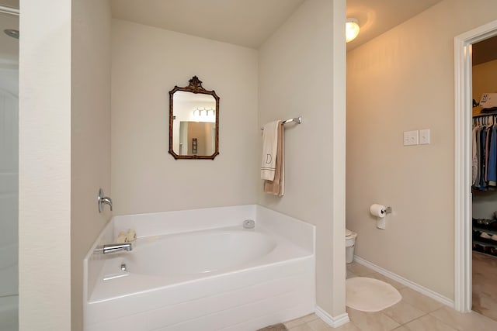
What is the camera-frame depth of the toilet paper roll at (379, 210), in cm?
213.3
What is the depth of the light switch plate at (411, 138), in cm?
198.1
